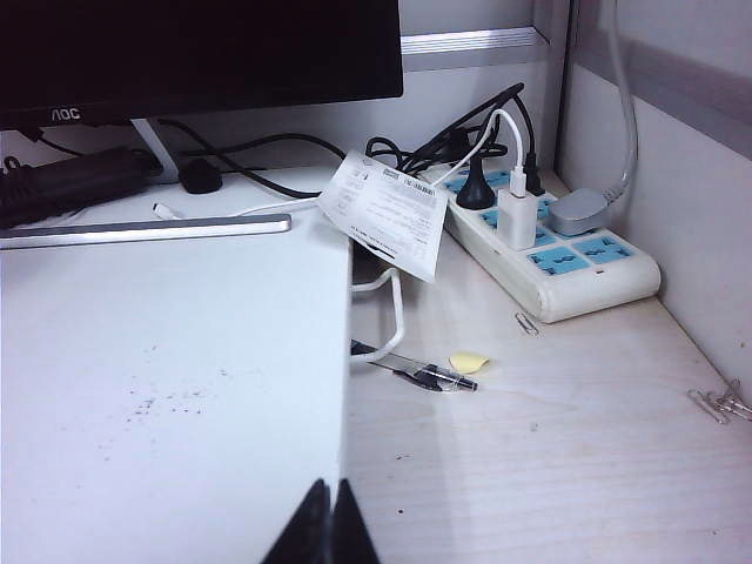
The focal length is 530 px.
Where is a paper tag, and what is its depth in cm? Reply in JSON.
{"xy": [382, 206], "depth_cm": 46.7}
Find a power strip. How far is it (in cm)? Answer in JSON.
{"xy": [568, 276], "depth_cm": 39.3}
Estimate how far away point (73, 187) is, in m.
0.486
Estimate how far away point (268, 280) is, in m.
0.372
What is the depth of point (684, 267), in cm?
38.6
